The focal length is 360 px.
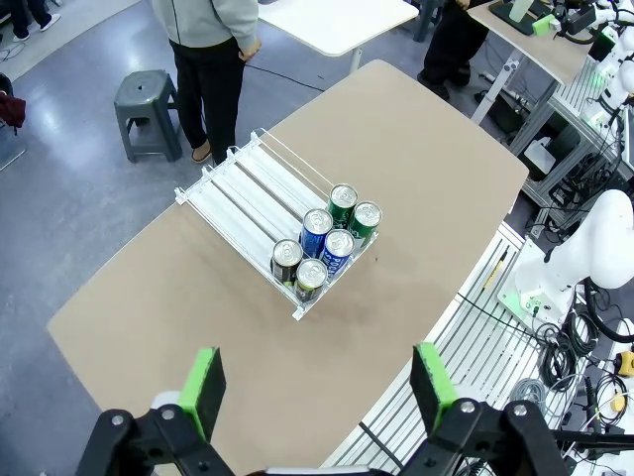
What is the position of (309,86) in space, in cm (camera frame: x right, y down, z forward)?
(-6.3, -101.4, 220.5)

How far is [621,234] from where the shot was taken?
54.1cm

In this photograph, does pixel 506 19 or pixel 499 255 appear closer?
pixel 499 255

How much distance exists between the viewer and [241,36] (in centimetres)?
101.2

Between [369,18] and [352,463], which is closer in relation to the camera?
[352,463]

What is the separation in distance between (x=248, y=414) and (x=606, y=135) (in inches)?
74.74

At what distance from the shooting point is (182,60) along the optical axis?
1.210 metres

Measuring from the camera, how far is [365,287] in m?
0.727

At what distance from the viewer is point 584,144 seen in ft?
4.600

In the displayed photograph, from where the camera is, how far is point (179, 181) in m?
1.795

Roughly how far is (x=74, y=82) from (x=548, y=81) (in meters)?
4.096

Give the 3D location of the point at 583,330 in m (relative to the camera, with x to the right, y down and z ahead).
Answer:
(0.842, 0.286, 0.887)

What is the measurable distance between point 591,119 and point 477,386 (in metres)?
1.427

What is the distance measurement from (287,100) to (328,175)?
151.7cm

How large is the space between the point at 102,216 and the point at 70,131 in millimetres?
761

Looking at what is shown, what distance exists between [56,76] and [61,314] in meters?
2.508

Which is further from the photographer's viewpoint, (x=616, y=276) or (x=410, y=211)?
(x=410, y=211)

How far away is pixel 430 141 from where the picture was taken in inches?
35.98

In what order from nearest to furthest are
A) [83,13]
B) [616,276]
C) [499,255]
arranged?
[616,276] → [499,255] → [83,13]

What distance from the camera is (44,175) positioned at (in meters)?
1.682

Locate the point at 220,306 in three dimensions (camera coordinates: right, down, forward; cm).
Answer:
(-19.3, 12.9, 67.2)

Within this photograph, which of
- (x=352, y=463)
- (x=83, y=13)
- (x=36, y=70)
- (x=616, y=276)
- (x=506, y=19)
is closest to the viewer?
(x=616, y=276)

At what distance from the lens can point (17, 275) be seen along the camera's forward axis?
4.660 feet
